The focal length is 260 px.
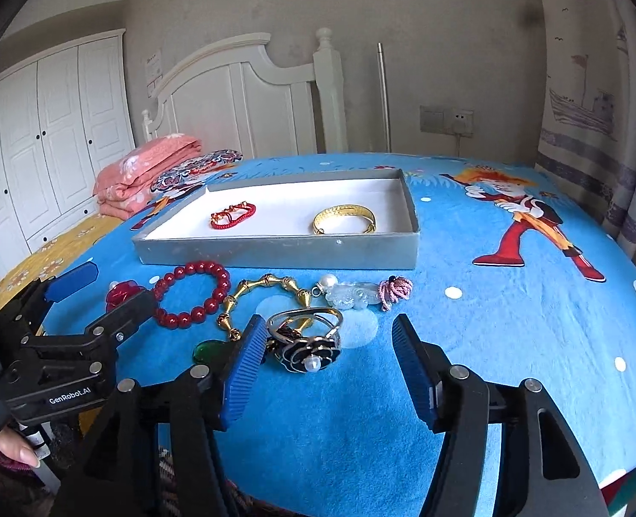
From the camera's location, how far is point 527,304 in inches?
5.58

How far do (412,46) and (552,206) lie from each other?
0.69 m

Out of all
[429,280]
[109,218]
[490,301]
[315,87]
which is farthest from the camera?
[109,218]

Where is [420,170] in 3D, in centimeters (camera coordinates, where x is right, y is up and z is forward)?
(17.6, 15.2, 41.3)

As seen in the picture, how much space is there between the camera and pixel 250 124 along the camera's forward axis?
3.342 ft

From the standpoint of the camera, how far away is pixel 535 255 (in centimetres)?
18.3

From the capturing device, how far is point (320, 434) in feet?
0.34

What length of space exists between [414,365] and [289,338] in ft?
0.24

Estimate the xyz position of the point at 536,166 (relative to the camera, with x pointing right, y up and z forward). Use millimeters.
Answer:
(519, 220, 438)

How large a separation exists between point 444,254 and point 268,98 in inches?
39.24

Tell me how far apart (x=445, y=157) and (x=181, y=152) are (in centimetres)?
121.8

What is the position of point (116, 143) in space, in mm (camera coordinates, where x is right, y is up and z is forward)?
(-1732, 963, 1596)

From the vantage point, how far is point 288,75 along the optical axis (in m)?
0.81

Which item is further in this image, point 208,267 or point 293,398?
point 208,267

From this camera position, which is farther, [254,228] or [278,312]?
[254,228]

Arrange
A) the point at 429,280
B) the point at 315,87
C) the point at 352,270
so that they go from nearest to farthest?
the point at 429,280 < the point at 352,270 < the point at 315,87

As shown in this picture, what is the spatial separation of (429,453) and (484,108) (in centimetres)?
87.7

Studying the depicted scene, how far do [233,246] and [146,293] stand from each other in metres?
0.09

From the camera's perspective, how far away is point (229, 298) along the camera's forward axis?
0.18m

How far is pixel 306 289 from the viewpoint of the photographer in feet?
0.61

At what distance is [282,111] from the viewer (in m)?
0.91

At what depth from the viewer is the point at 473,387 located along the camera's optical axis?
0.06 meters

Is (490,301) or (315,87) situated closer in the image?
(490,301)
